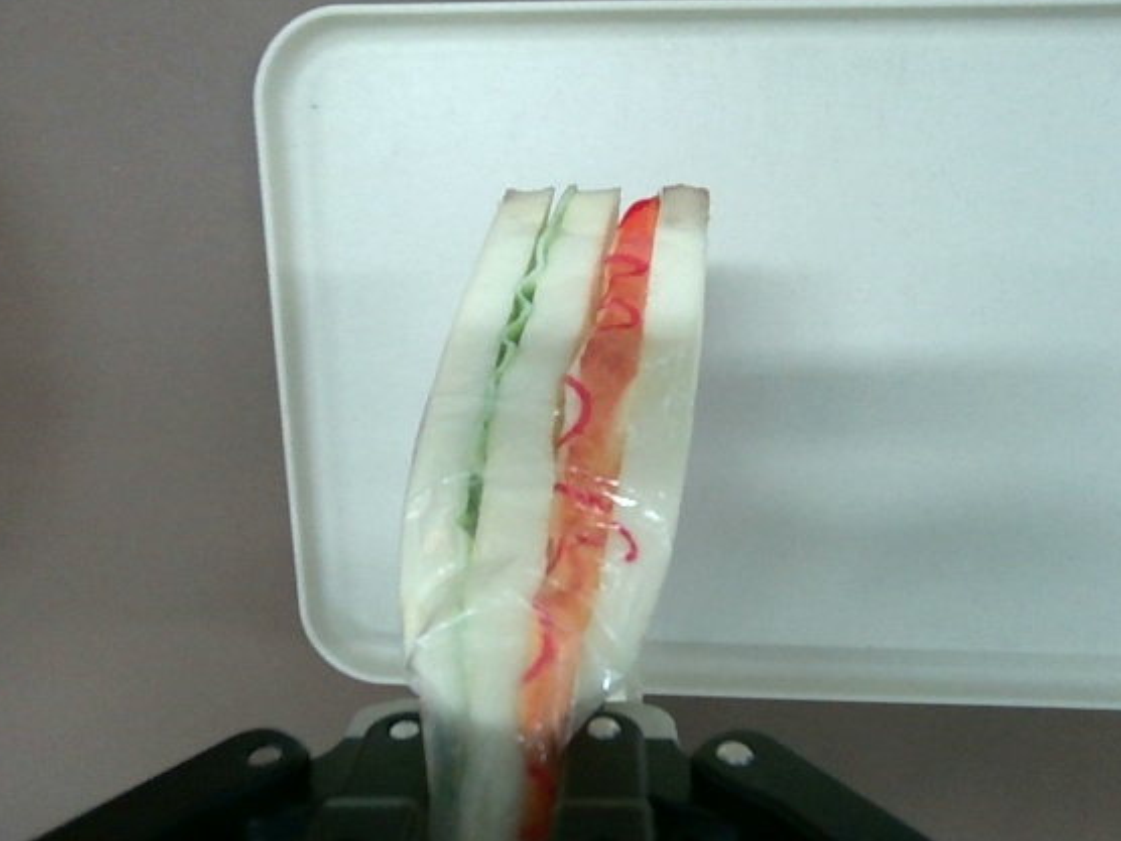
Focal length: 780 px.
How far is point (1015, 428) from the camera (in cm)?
30.0
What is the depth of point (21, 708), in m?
0.364
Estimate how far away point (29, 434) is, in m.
0.331
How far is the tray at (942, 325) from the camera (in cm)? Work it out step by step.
Actual span ≈ 27.0 cm
Opposite edges: (739, 1), (739, 694)
Span in the image = 694 - 1 = 693 px
Depth = focal length × actual span / span in the image = 780 × 27.0 / 693 = 30.4 cm
